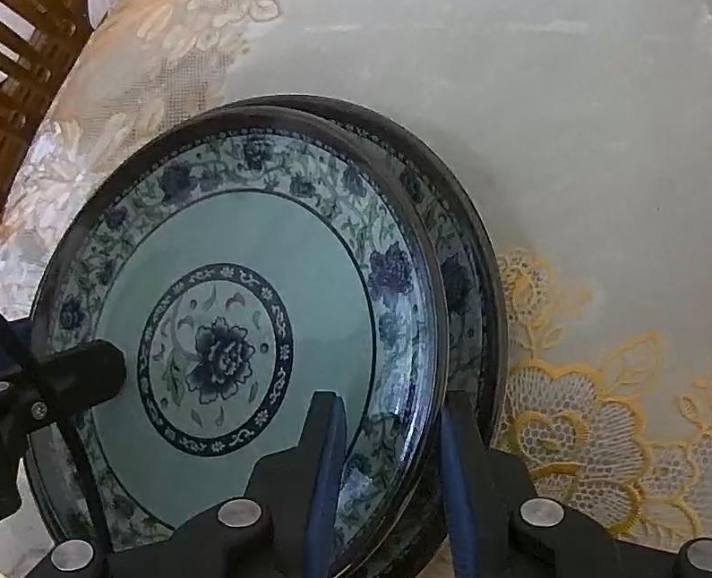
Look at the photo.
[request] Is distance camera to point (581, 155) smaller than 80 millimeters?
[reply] No.
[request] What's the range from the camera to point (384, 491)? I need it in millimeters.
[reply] 123 millimeters.
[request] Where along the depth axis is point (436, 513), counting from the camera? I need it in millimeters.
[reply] 119 millimeters.
